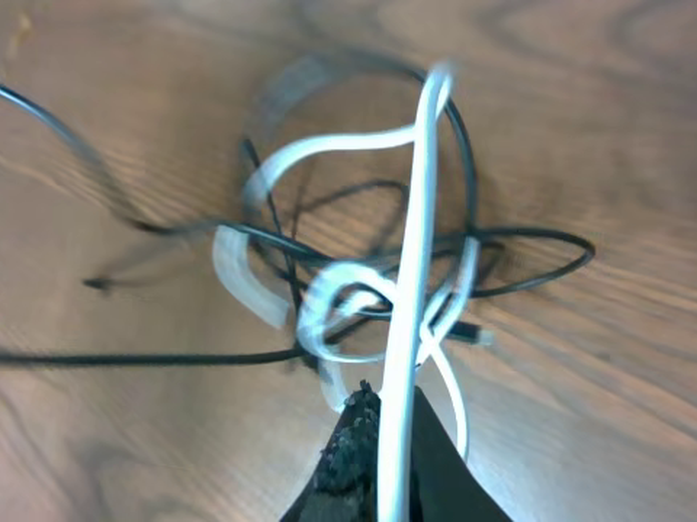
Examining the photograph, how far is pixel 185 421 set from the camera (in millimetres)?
403

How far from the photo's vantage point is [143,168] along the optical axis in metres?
0.508

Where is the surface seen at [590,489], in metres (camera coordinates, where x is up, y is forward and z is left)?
(-0.126, 0.252, -0.133)

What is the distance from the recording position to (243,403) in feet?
1.242

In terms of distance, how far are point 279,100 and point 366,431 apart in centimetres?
40.1

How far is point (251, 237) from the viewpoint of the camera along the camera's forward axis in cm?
41.2

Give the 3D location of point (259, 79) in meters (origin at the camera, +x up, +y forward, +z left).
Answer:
(0.174, 0.453, 0.084)

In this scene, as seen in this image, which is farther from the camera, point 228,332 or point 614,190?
point 228,332

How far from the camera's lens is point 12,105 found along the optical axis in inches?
27.16

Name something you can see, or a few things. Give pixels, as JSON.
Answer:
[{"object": "white cable", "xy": [420, 218]}, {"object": "black cables", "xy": [537, 261]}]

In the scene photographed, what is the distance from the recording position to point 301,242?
0.385 m

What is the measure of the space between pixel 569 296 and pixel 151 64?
51.1 centimetres

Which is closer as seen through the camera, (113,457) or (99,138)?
(113,457)

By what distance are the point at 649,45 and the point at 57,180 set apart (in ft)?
2.036

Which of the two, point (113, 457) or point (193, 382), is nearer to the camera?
point (193, 382)

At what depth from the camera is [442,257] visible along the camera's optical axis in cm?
32.3

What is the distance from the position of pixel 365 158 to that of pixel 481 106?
0.096 metres

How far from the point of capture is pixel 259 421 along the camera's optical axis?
36.7 cm
